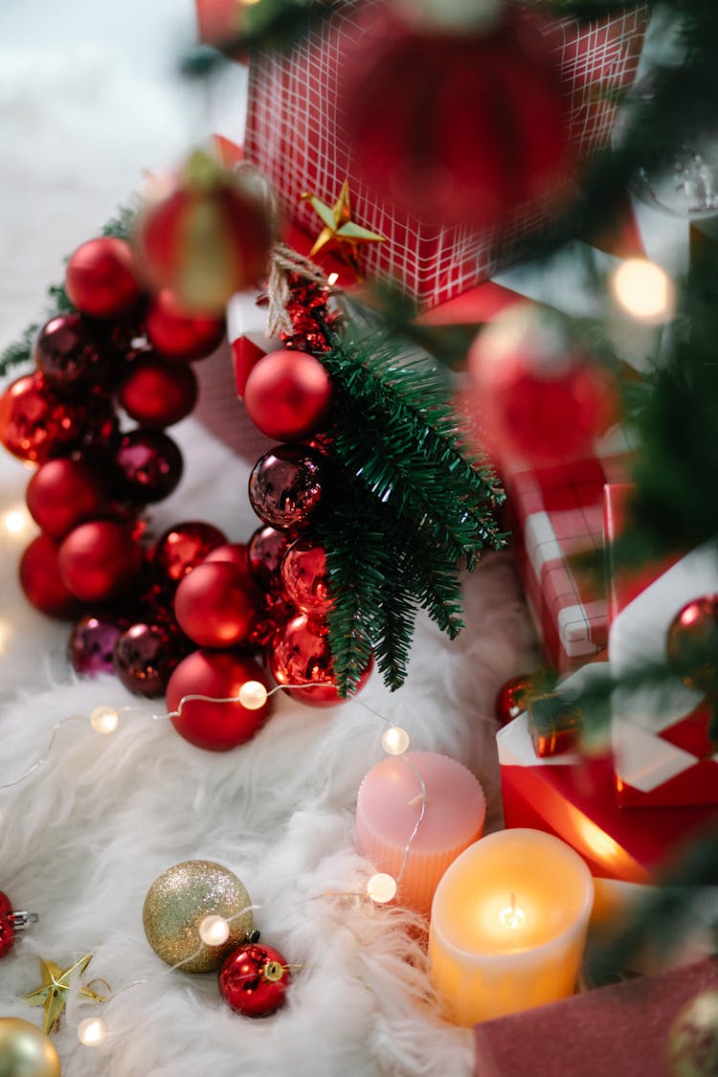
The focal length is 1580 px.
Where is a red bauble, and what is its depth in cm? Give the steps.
Position in the image: (458, 120)
Edges: (342, 89), (570, 152)
Span in pixels = sqrt((570 - 342)^2 + (152 - 89)^2) = 237 px
True span ≈ 7.9 cm
Distance from the camera = focal length * true span / span in pixels = 1580 * 7.9 / 237 = 52.7 cm
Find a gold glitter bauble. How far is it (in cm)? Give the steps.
Position in the image: (190, 911)
Edges: (163, 959), (226, 868)
Span in pixels = sqrt((226 - 163)^2 + (959 - 868)^2) = 111 px
True span ≈ 5.6 cm
Distance from the camera = focal length * true span / span in pixels = 1580 * 5.6 / 111 = 79.7 cm
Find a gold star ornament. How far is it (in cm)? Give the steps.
Position in the image: (340, 229)
Edges: (307, 191), (360, 277)
Span in pixels = sqrt((360 - 307)^2 + (277 - 191)^2) = 101 px
True span ≈ 5.6 cm
Distance from the camera = focal length * true span / span in pixels = 1580 * 5.6 / 101 = 87.6 cm
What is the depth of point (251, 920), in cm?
80.5
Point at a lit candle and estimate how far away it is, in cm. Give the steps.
Position in the image: (508, 925)
Edges: (463, 1022), (551, 837)
Span in pixels = sqrt((551 - 463)^2 + (1022 - 837)^2) = 205 px
True span ≈ 9.8 cm
Distance from the camera = focal length * true span / span in pixels = 1580 * 9.8 / 205 = 75.5 cm
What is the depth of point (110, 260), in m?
0.910
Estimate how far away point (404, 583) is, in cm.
82.4
